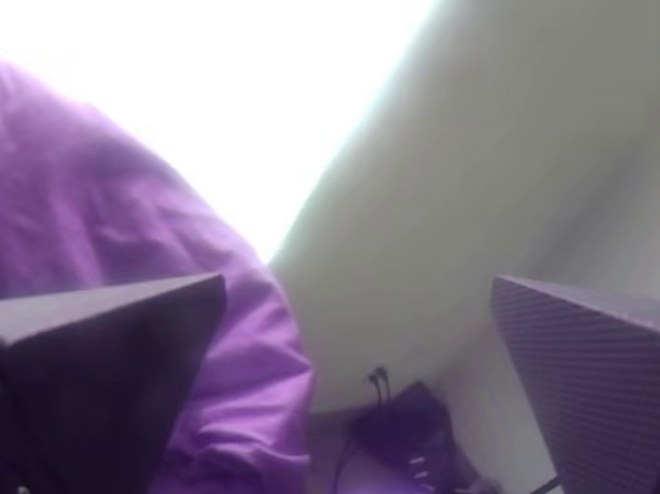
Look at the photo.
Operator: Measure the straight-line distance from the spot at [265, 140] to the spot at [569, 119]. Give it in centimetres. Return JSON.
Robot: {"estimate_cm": 65.4}
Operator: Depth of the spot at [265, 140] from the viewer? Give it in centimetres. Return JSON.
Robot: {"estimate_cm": 58.1}
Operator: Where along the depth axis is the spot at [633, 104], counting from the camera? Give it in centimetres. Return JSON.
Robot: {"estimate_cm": 86.7}
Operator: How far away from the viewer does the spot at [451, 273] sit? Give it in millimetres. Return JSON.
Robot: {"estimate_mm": 1036}
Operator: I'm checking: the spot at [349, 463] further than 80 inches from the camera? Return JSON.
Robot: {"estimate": false}
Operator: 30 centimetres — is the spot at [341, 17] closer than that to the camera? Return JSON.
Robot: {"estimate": false}
